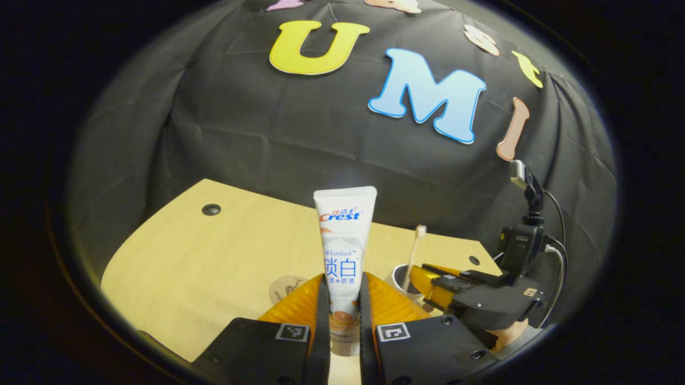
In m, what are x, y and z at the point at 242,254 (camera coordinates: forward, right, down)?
(0.371, -0.239, 0.167)

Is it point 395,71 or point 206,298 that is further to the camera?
point 395,71

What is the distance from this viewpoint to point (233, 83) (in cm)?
50.7

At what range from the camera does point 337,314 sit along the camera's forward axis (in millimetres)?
105

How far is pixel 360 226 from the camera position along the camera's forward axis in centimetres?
10.6

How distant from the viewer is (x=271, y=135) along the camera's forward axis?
0.60 m

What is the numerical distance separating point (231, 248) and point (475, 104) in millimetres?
991

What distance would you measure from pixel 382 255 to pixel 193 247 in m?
0.52

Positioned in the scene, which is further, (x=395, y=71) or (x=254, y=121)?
(x=254, y=121)

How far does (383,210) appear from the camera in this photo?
70.0 centimetres

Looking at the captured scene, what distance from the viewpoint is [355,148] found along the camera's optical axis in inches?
24.10

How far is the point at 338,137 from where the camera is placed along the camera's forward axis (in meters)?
0.60

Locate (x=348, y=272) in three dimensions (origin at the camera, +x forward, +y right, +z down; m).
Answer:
(0.107, 0.004, 0.058)

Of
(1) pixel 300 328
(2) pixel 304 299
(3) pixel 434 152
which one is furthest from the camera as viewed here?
(3) pixel 434 152

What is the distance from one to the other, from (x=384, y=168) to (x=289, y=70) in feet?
1.77

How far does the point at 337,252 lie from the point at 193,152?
0.88m

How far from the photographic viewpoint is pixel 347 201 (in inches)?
4.10

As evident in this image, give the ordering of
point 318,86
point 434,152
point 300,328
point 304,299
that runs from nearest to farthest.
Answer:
point 300,328 → point 304,299 → point 318,86 → point 434,152

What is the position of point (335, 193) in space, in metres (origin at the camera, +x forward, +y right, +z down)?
(0.107, -0.004, 0.001)

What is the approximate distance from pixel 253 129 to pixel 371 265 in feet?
2.13

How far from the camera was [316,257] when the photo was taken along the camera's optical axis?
43.8 cm

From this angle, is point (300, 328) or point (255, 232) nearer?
point (300, 328)

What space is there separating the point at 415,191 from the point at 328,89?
0.53m
